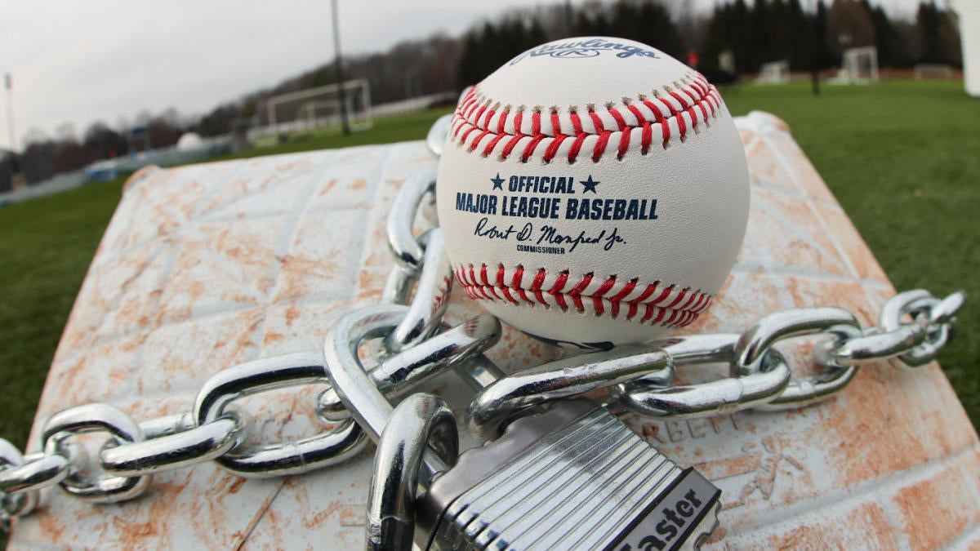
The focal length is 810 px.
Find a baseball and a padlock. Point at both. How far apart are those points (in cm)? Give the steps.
Baseball: pixel (592, 193), depth ≈ 17.9 cm
Padlock: pixel (521, 473), depth ≈ 17.0 cm
Difference across the image ≈ 6.2 cm
Depth difference = 17.9 - 17.0 = 0.9 cm
Total distance = √(difference across the image² + depth difference²) = √(6.2² + 0.9²) = 6.3 cm
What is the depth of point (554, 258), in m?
0.183
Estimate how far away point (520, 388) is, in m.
0.176
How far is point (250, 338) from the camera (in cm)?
25.7
